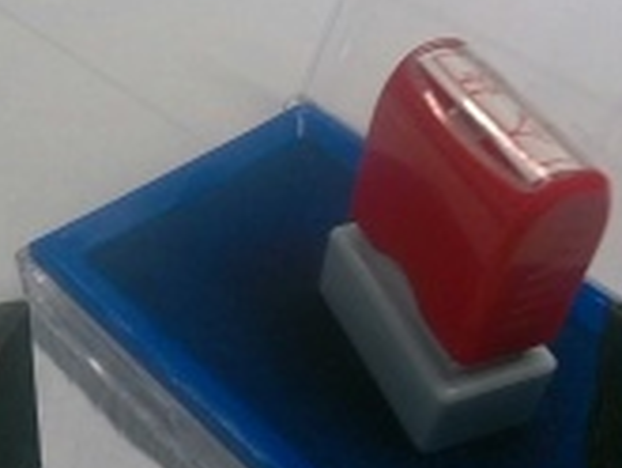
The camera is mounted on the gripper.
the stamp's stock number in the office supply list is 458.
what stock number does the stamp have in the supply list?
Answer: the stamp's stock number is 458.
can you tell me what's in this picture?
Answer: a rubber stamp with a red handle and grey base is resting on a blue-rimmed ink pad in a clear plastic case, on a pale surface.
So how far is the ink tray at pixel x=235, y=262 from the surface at x=476, y=454? Round it.
Answer: 6 cm
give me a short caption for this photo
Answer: a red and grey stamp sitting on a blue ink pad.
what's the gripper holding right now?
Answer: nothing, it looks open
Range to the ink tray at pixel x=235, y=262? Round it.
Answer: 17 cm
